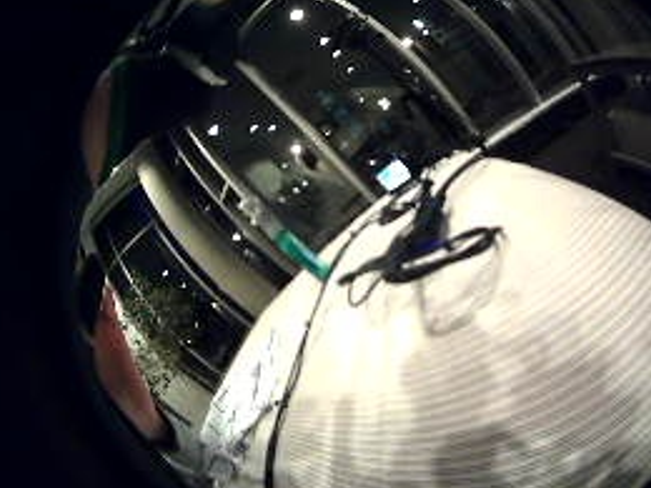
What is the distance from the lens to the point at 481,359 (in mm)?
74

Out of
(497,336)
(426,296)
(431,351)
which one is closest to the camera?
(497,336)

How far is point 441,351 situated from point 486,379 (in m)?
0.041

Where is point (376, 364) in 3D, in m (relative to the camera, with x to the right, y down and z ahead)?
(0.042, 0.109, 0.148)

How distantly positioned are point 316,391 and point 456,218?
27.0 cm

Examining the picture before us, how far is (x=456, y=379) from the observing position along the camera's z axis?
0.260 feet

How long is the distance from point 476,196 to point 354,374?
25.4cm

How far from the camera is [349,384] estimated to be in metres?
0.156

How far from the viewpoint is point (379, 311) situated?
0.681 ft

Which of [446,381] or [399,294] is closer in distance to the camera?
[446,381]

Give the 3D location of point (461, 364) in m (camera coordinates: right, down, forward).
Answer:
(0.080, 0.076, 0.084)

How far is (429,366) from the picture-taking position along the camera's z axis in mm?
103

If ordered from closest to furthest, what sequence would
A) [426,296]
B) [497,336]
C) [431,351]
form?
[497,336] < [431,351] < [426,296]

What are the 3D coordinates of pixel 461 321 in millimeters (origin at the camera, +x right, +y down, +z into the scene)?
(94, 57, 106)

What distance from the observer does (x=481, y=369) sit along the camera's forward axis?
0.230ft

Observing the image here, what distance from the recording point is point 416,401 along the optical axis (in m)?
0.090

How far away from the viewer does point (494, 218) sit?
13.9 centimetres

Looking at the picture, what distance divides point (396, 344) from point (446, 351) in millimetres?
52

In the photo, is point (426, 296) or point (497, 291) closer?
point (497, 291)

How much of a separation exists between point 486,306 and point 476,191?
17.7 centimetres

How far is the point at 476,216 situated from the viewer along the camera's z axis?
0.166m

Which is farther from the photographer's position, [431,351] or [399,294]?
[399,294]

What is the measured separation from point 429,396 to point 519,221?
157 millimetres
